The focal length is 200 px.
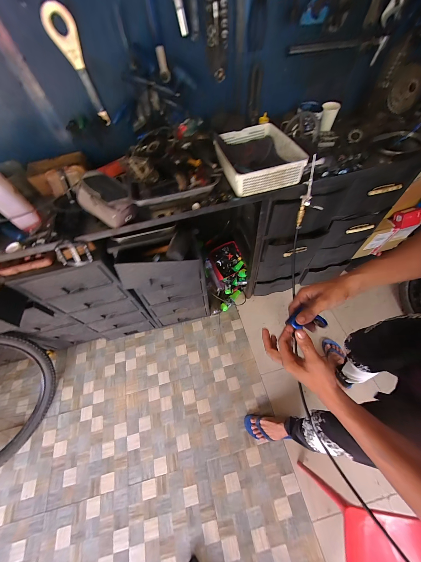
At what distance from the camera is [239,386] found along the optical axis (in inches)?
45.52

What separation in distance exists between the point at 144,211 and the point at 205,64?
1.804 ft

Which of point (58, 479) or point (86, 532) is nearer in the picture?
point (86, 532)

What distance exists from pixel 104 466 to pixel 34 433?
44.8cm

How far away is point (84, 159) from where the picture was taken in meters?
0.766

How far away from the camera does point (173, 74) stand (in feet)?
2.283

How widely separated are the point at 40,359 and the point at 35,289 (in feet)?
1.925

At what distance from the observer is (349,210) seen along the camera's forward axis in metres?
0.903

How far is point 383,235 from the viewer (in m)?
1.131

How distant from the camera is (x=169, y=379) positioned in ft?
3.947

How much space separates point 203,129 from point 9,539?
1.982m

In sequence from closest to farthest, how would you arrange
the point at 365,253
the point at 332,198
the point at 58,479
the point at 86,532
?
the point at 332,198, the point at 86,532, the point at 58,479, the point at 365,253

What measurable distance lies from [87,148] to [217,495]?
64.33 inches

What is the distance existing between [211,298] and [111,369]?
2.550 feet

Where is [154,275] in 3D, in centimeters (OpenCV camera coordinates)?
(-22.0, -2.1, 77.5)

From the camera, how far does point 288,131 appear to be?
801 millimetres

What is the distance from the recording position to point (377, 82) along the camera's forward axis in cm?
80.0

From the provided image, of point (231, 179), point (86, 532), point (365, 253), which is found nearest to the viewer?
point (231, 179)

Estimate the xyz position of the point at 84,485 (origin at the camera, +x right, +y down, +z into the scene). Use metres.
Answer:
(-0.618, 1.007, 0.979)

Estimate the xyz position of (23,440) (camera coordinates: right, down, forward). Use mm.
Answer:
(-1006, 853, 1069)

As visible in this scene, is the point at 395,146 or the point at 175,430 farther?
the point at 175,430

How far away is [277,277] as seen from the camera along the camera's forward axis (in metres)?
1.243

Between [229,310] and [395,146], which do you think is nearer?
[395,146]
